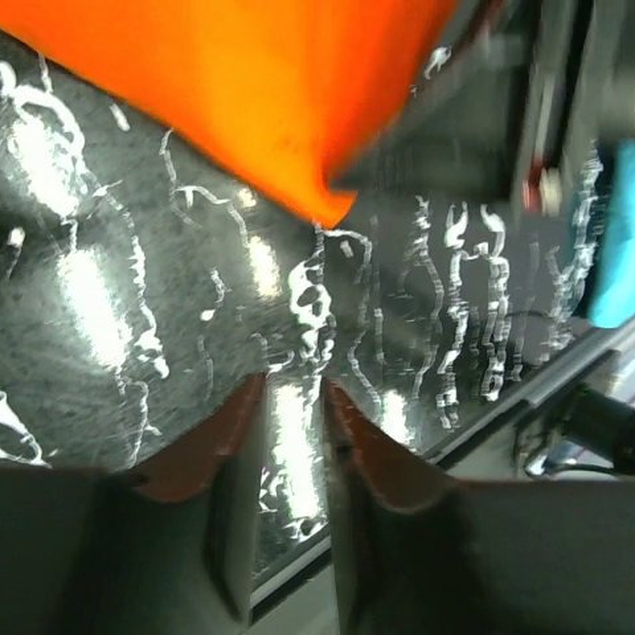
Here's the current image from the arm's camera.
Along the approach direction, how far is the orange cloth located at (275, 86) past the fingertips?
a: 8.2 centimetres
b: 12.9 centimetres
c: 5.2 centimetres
b: 12.9 centimetres
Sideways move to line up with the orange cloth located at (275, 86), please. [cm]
0.9 centimetres to the left
